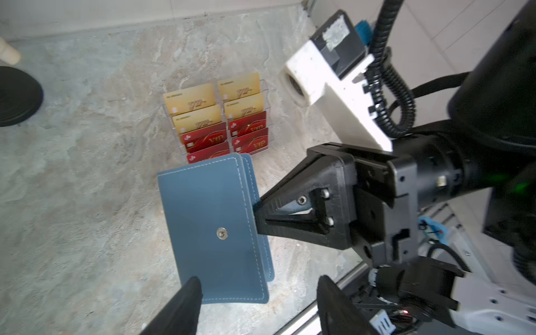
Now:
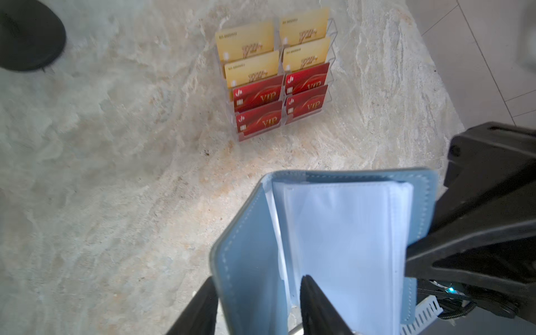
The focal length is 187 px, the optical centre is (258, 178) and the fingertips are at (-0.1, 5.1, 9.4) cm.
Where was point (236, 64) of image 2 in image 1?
[183, 116]
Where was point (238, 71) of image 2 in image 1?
[185, 121]
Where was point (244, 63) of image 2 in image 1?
[189, 115]
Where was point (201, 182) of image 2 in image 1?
[157, 215]
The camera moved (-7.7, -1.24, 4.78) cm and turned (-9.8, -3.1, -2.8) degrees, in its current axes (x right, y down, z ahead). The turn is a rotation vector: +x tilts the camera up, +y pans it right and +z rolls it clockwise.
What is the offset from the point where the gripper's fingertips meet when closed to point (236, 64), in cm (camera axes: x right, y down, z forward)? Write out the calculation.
In image 1: (183, 116)
Lens distortion: small
Without the rotation = (183, 116) rotated by (9.8, 3.1, 2.8) degrees = (193, 76)
Disparity in x = 193 − 236 = -43 px
Pixels from centre = 193 − 258 = -65 px
Depth = (focal length × move right − pixels from centre × move ahead) ÷ disparity = (187 × (-7.7) − (-65) × 4.78) ÷ (-43) = (-1439.9 − (-310.7)) ÷ (-43) = -1129.2 ÷ (-43) = 26.3 cm
Right of the camera ≈ -3.1 cm
Down from the camera ≈ -15.0 cm
Offset = (right, down, depth) − fingertips = (-3.1, -15.0, 26.3) − (-0.1, 5.1, 9.4) = (-3.0, -20.1, 16.9) cm
If I closed now, would that point be between the fingertips? no
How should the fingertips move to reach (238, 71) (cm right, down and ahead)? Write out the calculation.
In image 1: (185, 121)
Lens distortion: small
Without the rotation = (185, 121) rotated by (9.8, 3.1, 2.8) degrees = (195, 82)
Disparity in x = 195 − 238 = -43 px
Pixels from centre = 195 − 258 = -63 px
Depth = (focal length × move right − pixels from centre × move ahead) ÷ disparity = (187 × (-7.7) − (-63) × 4.78) ÷ (-43) = (-1439.9 − (-301.14)) ÷ (-43) = -1138.76 ÷ (-43) = 26.5 cm
Right of the camera ≈ -2.8 cm
Down from the camera ≈ -14.1 cm
Offset = (right, down, depth) − fingertips = (-2.8, -14.1, 26.5) − (-0.1, 5.1, 9.4) = (-2.7, -19.2, 17.1) cm
If I closed now, would that point be between the fingertips? no
